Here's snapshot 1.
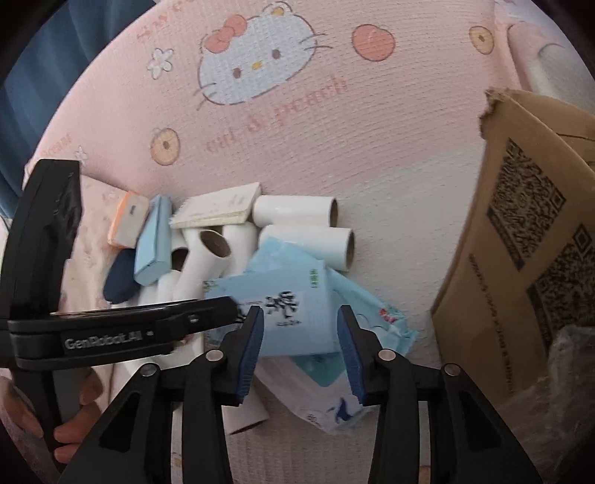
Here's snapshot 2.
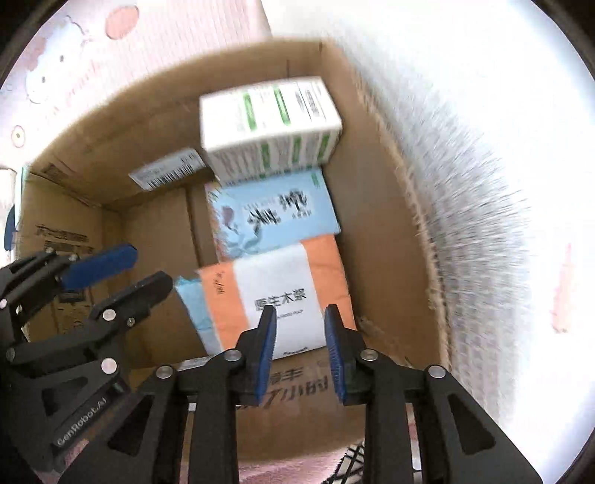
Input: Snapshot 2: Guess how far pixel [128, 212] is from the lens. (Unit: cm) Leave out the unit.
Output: 27
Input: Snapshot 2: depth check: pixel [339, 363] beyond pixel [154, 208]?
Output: No.
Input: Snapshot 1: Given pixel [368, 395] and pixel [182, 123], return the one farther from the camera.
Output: pixel [182, 123]
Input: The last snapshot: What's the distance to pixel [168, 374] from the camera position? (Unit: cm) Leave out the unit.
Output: 6
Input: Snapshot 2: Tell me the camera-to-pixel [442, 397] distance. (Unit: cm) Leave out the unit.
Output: 6
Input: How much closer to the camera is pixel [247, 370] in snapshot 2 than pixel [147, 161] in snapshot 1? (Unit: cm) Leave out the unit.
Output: 25
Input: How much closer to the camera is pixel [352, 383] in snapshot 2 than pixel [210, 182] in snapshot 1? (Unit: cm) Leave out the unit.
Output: 26
